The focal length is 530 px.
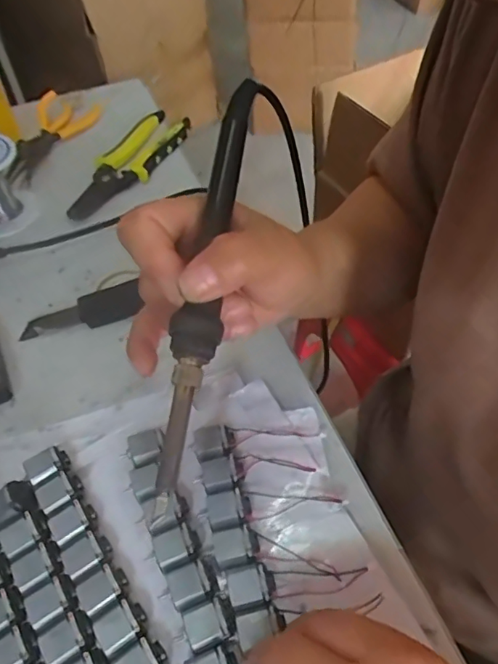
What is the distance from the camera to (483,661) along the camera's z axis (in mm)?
332

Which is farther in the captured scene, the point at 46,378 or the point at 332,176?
the point at 332,176

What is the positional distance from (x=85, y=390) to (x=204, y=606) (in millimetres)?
159

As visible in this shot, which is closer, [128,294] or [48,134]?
[128,294]

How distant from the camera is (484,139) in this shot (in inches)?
9.21

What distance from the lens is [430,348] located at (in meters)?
0.261

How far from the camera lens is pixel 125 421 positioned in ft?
1.069

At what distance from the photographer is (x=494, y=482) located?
24.9cm

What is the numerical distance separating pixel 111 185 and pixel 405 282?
0.269 meters

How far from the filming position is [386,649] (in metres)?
0.174

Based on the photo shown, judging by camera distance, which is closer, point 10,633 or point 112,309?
point 10,633

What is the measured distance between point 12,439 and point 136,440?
8.7 cm

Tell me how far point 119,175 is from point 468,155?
1.066 ft

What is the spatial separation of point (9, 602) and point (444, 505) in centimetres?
23.9

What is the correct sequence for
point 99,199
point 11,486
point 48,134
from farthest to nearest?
1. point 48,134
2. point 99,199
3. point 11,486

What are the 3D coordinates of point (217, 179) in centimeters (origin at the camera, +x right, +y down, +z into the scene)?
(-1.5, -7.0, 24.3)

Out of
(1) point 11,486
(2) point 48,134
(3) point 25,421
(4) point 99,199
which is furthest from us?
(2) point 48,134

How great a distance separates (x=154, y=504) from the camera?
0.279m

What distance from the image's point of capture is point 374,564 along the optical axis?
0.865 ft

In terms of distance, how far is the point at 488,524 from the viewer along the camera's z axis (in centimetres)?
27.0

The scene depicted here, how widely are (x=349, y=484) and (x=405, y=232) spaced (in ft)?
0.539

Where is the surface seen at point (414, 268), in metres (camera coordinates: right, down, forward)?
(0.116, -0.044, 0.369)

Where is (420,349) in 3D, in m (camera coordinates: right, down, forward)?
(0.088, 0.009, 0.270)
